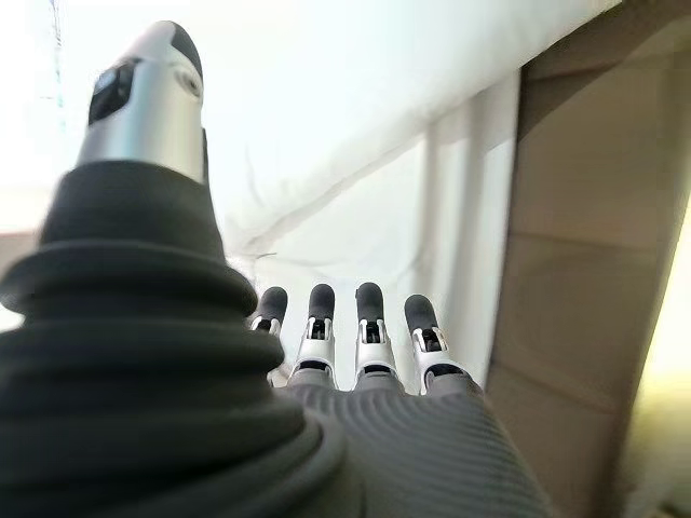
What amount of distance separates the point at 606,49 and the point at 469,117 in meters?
0.159

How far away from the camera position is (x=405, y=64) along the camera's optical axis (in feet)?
1.343

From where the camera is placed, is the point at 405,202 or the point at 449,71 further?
the point at 405,202

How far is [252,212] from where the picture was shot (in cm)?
73.2

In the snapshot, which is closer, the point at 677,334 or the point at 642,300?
the point at 642,300

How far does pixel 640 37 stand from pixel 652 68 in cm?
3.8

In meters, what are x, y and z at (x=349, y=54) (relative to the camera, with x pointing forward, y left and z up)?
(0.456, -0.037, 0.239)

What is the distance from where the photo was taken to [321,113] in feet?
1.666

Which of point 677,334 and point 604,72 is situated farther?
point 677,334

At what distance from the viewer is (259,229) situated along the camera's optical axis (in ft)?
2.666

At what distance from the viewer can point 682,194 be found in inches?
16.04

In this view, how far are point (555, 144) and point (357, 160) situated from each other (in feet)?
0.860

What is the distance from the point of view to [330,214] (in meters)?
0.644

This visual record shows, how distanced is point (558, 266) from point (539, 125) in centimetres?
19.5

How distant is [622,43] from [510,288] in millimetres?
334

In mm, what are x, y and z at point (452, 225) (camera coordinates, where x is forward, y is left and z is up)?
(507, -195, 17)

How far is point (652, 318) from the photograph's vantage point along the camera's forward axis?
43.0 cm

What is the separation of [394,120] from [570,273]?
1.037ft

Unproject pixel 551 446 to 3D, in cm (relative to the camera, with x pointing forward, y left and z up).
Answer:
(50.5, -33.4, -30.5)

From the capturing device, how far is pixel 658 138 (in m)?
0.396

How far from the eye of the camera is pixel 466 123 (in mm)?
476
